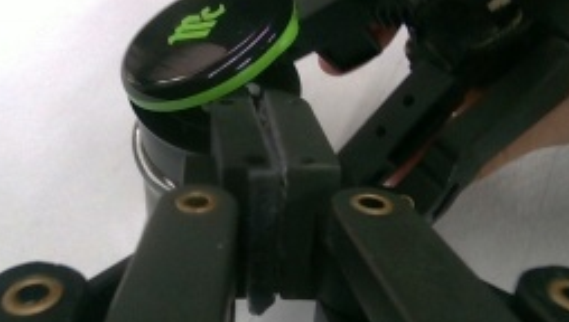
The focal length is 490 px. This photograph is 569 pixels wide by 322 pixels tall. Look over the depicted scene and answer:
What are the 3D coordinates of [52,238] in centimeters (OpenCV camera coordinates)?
(-9.5, 3.2, 18.8)

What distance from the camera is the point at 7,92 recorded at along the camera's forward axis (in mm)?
217

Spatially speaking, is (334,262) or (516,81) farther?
(516,81)

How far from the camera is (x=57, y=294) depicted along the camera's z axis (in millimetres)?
59

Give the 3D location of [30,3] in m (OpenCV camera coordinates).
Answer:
(-0.136, -0.085, 0.248)

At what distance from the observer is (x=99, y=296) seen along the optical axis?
64mm

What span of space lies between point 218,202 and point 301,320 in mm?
130

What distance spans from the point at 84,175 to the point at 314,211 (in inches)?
5.90

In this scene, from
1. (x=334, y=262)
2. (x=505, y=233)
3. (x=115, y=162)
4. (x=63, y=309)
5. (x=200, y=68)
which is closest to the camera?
(x=63, y=309)

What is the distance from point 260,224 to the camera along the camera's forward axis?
0.286ft

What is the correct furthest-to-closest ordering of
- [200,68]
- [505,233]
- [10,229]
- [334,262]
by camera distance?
1. [505,233]
2. [10,229]
3. [200,68]
4. [334,262]

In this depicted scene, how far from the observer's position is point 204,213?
0.246 feet

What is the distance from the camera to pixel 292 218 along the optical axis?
0.09m

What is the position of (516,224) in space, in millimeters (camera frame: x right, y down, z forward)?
(107, 30, 240)

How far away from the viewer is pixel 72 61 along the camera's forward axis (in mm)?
235

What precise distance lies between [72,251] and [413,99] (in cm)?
14.1

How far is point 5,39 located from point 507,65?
0.23 metres

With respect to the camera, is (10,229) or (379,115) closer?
(379,115)

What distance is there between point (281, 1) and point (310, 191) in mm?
67

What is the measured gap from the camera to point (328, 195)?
8.6 centimetres

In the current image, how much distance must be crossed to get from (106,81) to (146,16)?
0.162ft

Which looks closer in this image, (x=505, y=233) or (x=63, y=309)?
(x=63, y=309)

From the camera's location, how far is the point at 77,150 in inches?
8.27
